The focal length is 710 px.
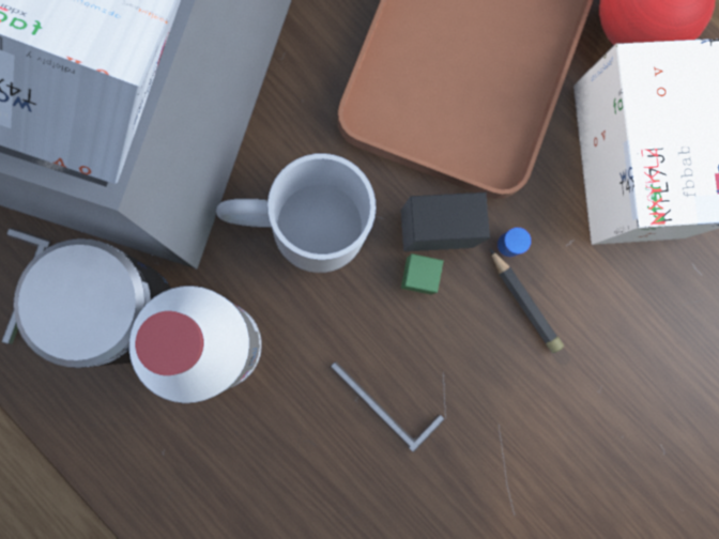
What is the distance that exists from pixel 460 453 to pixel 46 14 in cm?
39.2

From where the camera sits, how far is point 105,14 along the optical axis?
0.266 m

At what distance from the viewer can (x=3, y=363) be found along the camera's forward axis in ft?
1.627

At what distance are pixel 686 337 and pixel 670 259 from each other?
0.059m

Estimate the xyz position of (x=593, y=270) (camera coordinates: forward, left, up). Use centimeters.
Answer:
(53.7, -17.5, 0.0)

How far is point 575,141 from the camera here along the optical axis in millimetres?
547

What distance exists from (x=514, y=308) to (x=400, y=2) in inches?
9.82

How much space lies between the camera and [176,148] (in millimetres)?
354

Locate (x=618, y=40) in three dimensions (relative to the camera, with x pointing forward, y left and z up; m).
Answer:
(0.524, -0.189, 0.168)

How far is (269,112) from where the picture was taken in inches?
20.92

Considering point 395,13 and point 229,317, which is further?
point 395,13

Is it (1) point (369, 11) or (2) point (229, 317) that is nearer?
(2) point (229, 317)

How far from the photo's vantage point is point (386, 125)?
0.534 meters

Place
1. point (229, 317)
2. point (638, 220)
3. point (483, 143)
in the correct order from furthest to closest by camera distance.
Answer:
point (483, 143)
point (638, 220)
point (229, 317)

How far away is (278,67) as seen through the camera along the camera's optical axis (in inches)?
21.09

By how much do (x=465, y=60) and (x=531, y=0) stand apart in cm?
7.2

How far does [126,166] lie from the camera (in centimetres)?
29.8
